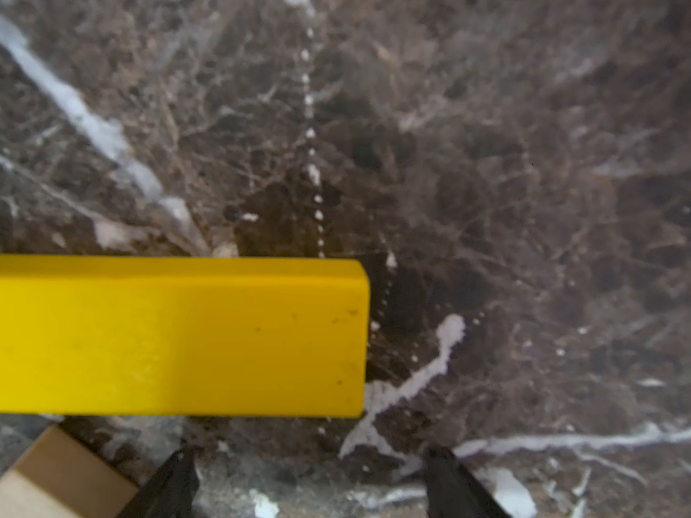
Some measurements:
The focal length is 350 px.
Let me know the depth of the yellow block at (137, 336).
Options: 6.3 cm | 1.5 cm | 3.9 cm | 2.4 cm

6.3 cm

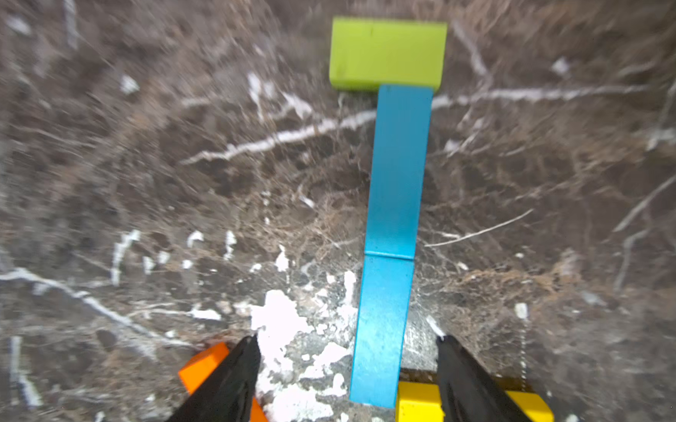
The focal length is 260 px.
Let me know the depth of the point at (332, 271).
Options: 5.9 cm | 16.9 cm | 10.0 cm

16.9 cm

